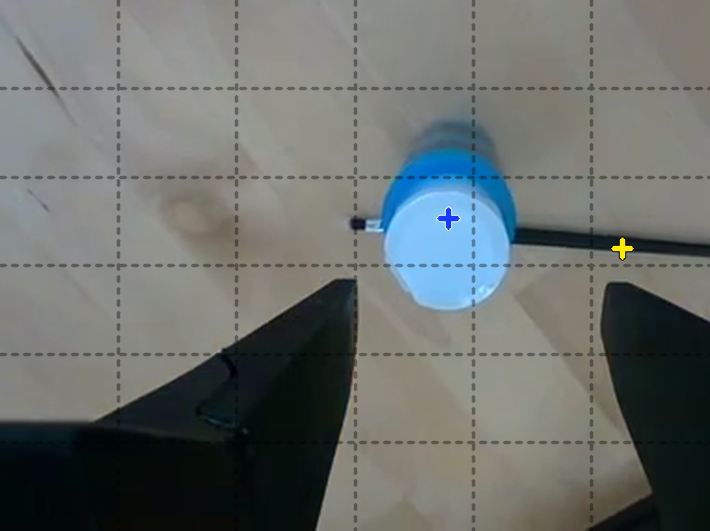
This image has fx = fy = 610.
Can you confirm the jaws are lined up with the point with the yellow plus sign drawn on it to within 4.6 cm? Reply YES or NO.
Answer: NO
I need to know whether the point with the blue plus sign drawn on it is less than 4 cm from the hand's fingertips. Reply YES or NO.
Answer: YES
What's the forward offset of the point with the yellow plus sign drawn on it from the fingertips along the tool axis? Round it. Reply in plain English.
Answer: About 11 cm.
